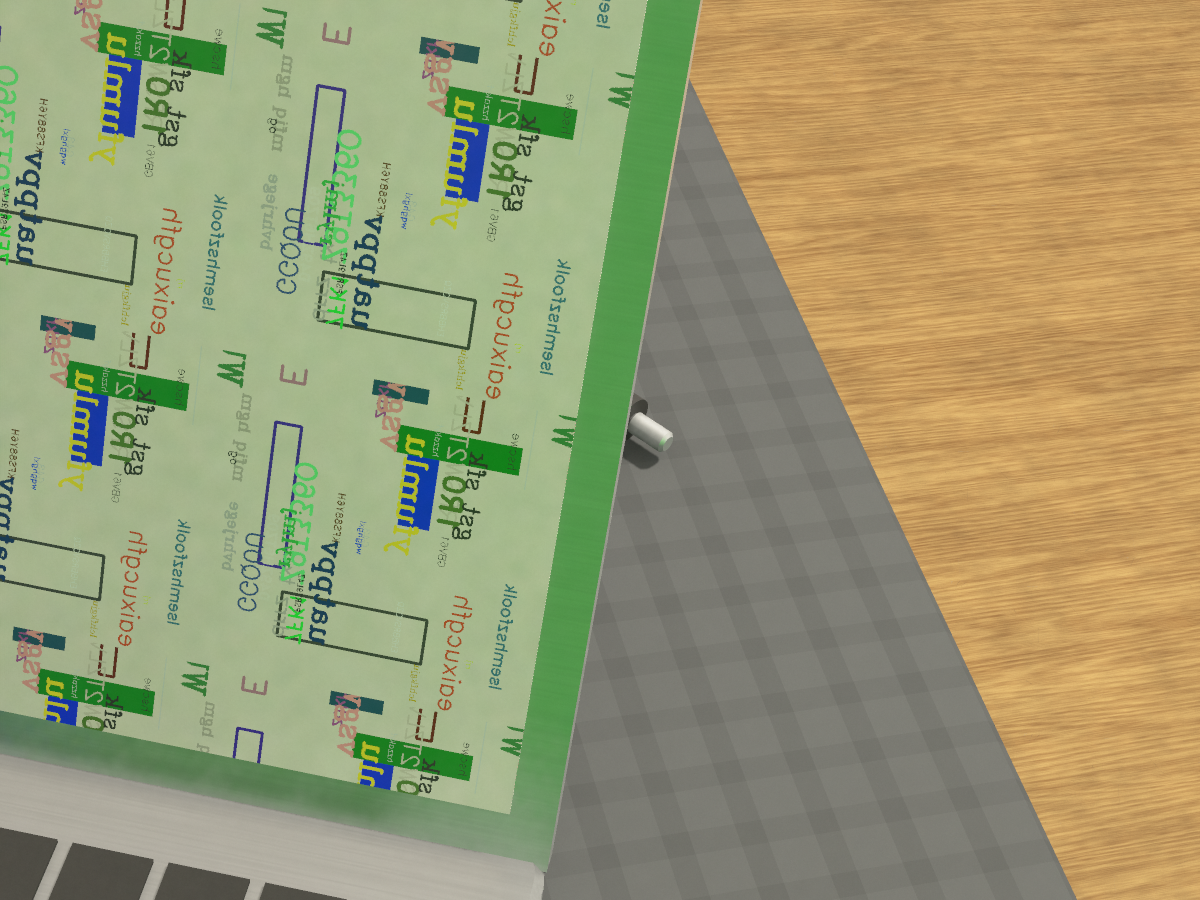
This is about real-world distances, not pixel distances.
The distance separating point <1072, 791> and point <266, 350> is roughly 130.5 cm.
The distance from the camera to point <301, 4> comes out to 39.4 cm.
From the lens, point <236, 111> is about 40.1 cm away.
For point <266, 350> versus point <1072, 791>, closer to the camera is point <266, 350>.
The estimated depth of point <586, 198> from the camera is 39.8 cm.
Point <586, 198> and point <236, 111> are 6.4 cm apart.
The picture puts point <66, 730> at a depth of 44.3 cm.
